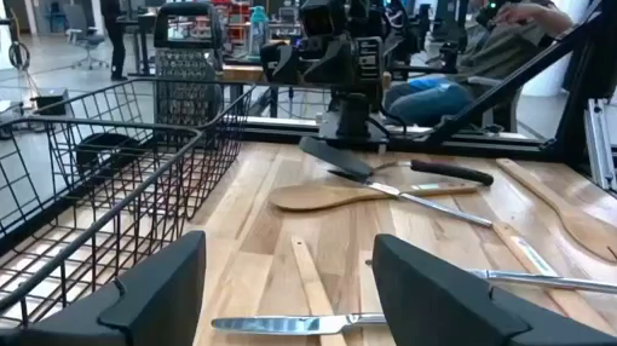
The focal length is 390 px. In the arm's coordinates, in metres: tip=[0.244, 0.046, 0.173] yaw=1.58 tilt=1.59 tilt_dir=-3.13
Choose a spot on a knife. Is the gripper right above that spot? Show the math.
Knife: pixel (324, 324)
Where the gripper would land: below the image
Error right in the image ≈ 0.046 m
Error up in the image ≈ 0.165 m
Image right, in the arm's axes = (cos(yaw), sin(yaw)) = (cos(1.58), sin(1.58)) = (-0.009, 1.000)
Image up, in the arm's axes = (-sin(yaw), cos(yaw)) = (-1.000, -0.009)
Move = error right · image right + error up · image up = 0.046 · (-0.009, 1.000) + 0.165 · (-1.000, -0.009) = (-0.165, 0.045) m
Goal = tip + move = (0.244, 0.046) + (-0.165, 0.045) = (0.079, 0.091) m
Length of the move = √((-0.165)² + 0.045²) = 0.171 m
Lined up (within 0.02 m)? 0.171 ≥ 0.02, so no
